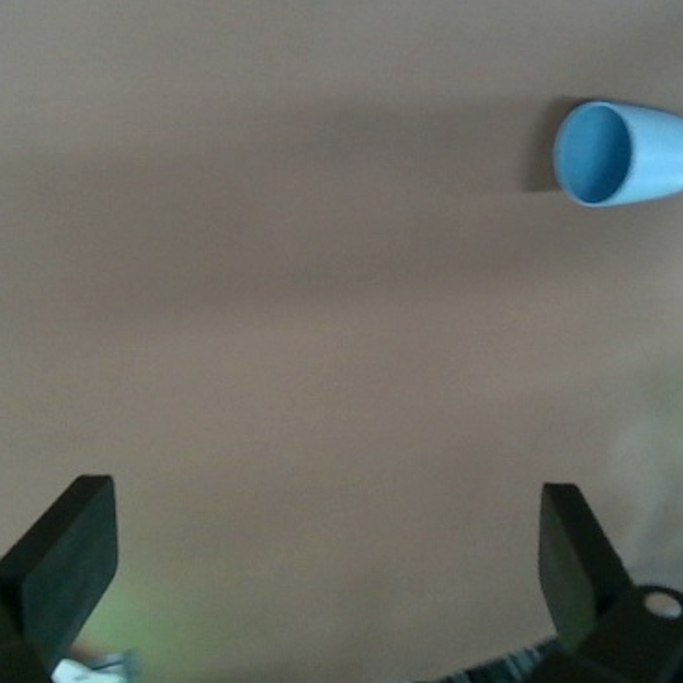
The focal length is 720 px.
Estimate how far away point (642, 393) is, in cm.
76.5
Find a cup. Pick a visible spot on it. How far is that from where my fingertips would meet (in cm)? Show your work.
Where the fingertips would meet: pixel (329, 522), depth: about 16.4 cm
Cup: pixel (602, 153), depth: about 56.7 cm
Ahead = object depth - fingertip depth = 56.7 - 16.4 = 40.3 cm
Right of the fingertips: about 18.9 cm
Down from the fingertips: about -13.8 cm
Total distance = sqrt(ahead^2 + right^2 + down^2) = sqrt(40.3^2 + 18.9^2 + (-13.8)^2) = 46.6 cm
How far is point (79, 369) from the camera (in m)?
0.50
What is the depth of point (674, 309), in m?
0.72
